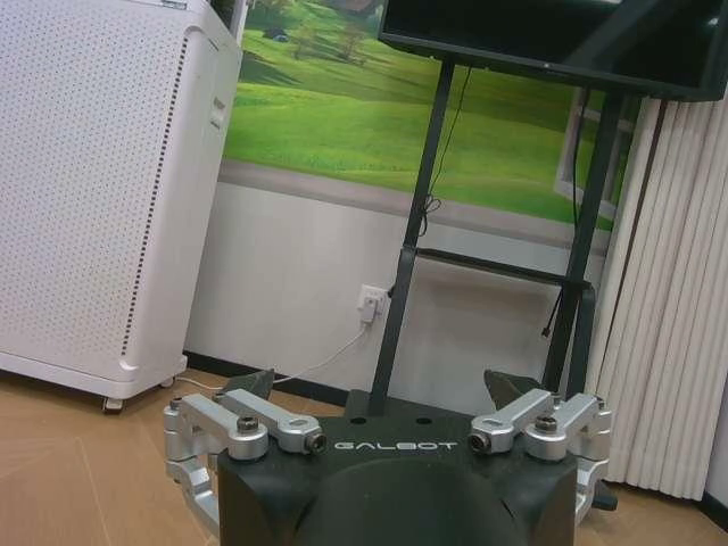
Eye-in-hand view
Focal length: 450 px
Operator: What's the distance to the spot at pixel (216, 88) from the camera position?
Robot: It's roughly 122.4 centimetres from the lens.
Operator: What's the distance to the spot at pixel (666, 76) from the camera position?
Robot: It's roughly 121.2 centimetres from the lens.
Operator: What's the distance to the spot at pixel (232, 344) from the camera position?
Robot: It's roughly 161.8 centimetres from the lens.
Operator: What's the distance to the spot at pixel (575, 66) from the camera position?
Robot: It's roughly 122.9 centimetres from the lens.
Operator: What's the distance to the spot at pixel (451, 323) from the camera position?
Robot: It's roughly 152.8 centimetres from the lens.
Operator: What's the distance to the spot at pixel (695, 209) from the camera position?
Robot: It's roughly 129.7 centimetres from the lens.
